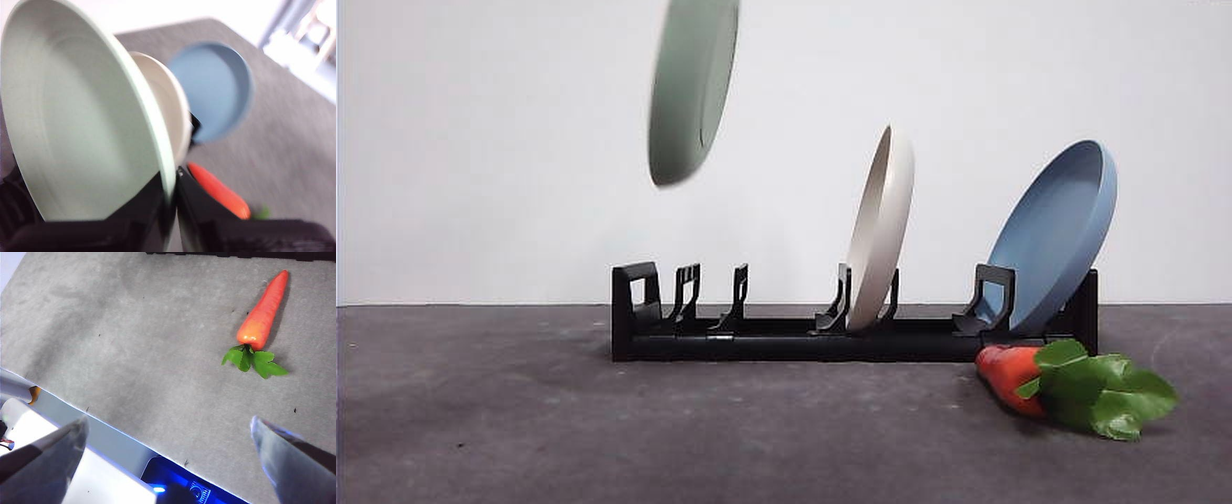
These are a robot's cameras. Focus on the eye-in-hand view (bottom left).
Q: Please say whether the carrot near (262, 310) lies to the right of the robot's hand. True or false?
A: True.
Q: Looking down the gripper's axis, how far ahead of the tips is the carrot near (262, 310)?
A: Around 23.0 centimetres.
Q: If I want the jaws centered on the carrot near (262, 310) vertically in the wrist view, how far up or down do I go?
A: 3.8 centimetres up.
